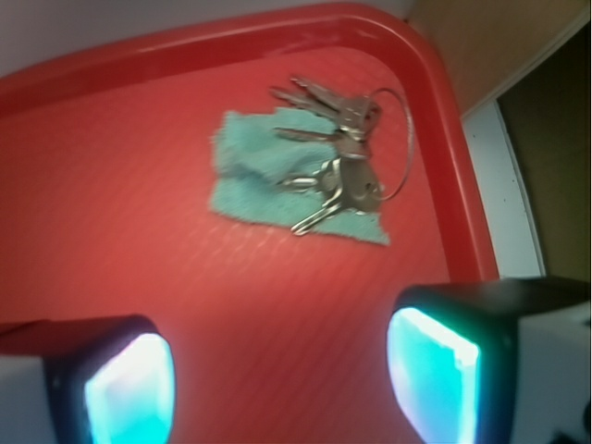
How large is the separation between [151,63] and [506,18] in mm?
173

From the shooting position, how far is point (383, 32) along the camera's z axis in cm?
16.0

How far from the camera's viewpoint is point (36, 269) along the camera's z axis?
161mm

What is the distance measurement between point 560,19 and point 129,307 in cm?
21.7

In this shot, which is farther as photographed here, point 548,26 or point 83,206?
point 83,206

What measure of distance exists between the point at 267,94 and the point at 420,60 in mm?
83

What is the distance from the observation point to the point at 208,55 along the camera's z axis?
6.62 inches

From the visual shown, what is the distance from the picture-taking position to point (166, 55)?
165mm

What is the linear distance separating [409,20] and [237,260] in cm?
16.8

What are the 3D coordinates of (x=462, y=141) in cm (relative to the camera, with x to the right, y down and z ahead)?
(9.0, -4.2, 14.7)

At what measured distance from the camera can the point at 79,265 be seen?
161 mm

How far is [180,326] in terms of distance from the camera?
0.156 metres

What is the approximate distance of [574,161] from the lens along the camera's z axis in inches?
5.30

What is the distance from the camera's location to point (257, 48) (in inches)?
6.65

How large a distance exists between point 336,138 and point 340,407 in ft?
0.443

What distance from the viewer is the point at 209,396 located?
15.1 cm

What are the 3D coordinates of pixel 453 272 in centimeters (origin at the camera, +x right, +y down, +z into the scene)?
(8.9, 2.4, 15.3)

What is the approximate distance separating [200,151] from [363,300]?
0.118 meters

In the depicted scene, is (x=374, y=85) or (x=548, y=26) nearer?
(x=548, y=26)

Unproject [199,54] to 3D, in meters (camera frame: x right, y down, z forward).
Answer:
(-0.046, -0.097, 0.167)
